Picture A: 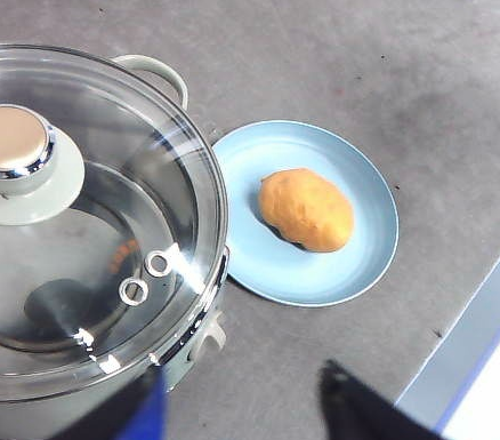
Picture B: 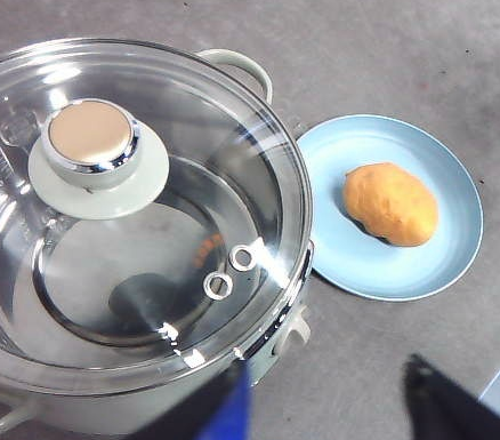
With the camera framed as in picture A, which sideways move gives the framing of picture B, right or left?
Left

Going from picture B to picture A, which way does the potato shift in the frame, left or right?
Left

